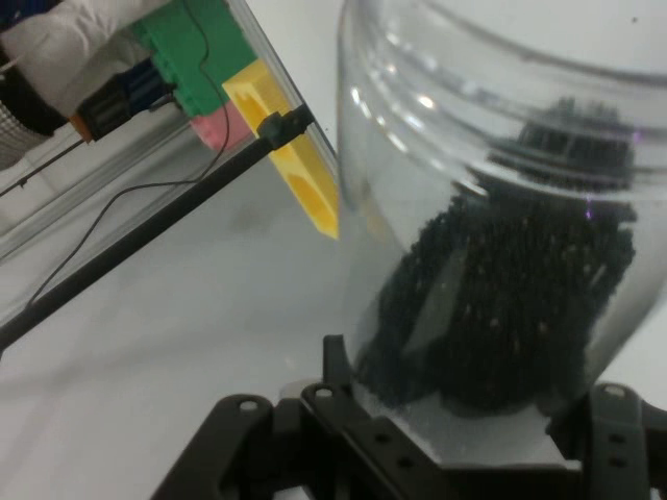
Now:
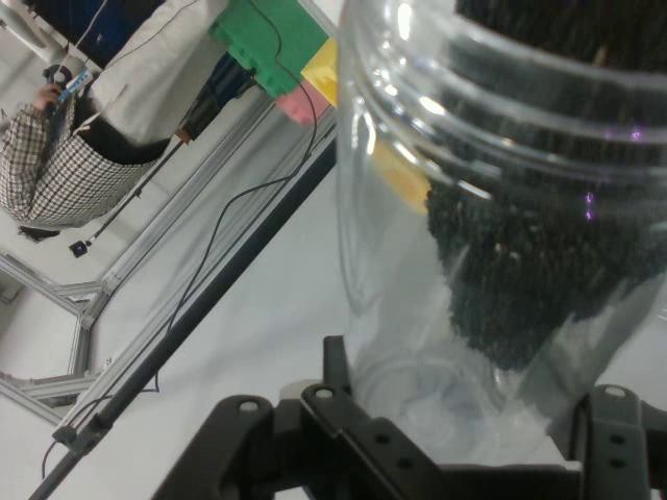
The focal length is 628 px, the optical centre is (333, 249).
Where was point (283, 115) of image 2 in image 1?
[195, 137]
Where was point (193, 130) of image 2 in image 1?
[97, 131]
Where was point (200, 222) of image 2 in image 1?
[83, 226]
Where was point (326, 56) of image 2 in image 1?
[251, 74]
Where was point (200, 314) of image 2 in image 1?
[63, 299]
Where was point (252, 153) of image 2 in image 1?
[155, 168]
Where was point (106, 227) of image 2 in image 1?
out of view
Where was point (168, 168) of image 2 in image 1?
[61, 165]
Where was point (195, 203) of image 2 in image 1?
[82, 206]
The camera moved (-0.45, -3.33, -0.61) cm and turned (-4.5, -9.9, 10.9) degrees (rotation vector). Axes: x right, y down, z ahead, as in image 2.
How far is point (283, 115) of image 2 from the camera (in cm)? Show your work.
Same point in image 1: (195, 137)
Lens distortion: small
With the camera's turn undone = (195, 137) rotated by (4.5, 9.9, -10.9) degrees = (281, 107)
Shift in y = 107 - 115 = -8 px, too small to triangulate
Estimated depth ≈ 277.1 cm
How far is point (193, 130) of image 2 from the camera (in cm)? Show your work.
Same point in image 1: (97, 131)
Lens distortion: small
With the camera's turn undone = (97, 131) rotated by (4.5, 9.9, -10.9) degrees = (190, 122)
Shift in y = 122 - 130 = -8 px, too small to triangulate
Estimated depth ≈ 254.3 cm
